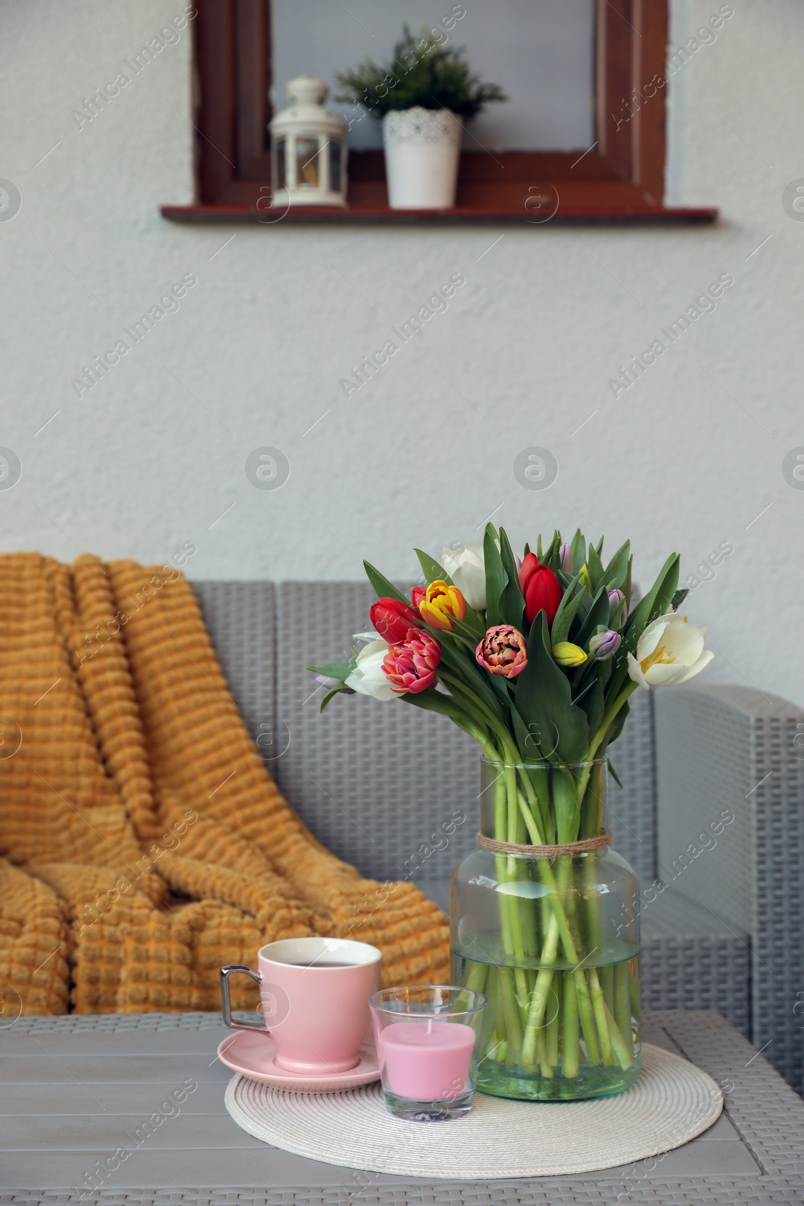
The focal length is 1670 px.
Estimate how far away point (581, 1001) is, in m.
1.29
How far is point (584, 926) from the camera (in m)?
1.30
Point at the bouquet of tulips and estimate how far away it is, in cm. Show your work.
Position in the image: (540, 755)
Edges: (502, 528), (564, 1074)
Size in the image = sqrt((564 - 502)^2 + (1074 - 528)^2) = 550 px
True size ≈ 43.0 cm
Distance from the camera = focal length * true size / size in the image = 1670 * 43.0 / 550 = 130.6 cm
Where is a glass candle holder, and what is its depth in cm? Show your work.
Position in the image: (428, 1048)
Edges: (427, 984), (429, 1120)
Size in the image = sqrt((429 - 427)^2 + (1120 - 984)^2) = 136 px
True size ≈ 10.3 cm
Distance from the camera = focal length * true size / size in the image = 1670 * 10.3 / 136 = 126.5 cm
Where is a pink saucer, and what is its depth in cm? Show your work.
Position in the image: (280, 1077)
Edges: (218, 1053), (378, 1080)
Size in the image = sqrt((378 - 218)^2 + (1080 - 1053)^2) = 162 px
True size ≈ 13.0 cm
Distance from the camera = focal length * true size / size in the image = 1670 * 13.0 / 162 = 134.0 cm
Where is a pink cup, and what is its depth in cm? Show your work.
Position in the image: (311, 1000)
Edges: (221, 976), (368, 1014)
Size in the image = sqrt((368 - 221)^2 + (1014 - 976)^2) = 152 px
True size ≈ 12.2 cm
Distance from the camera = focal length * true size / size in the image = 1670 * 12.2 / 152 = 134.0 cm
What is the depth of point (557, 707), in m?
1.30
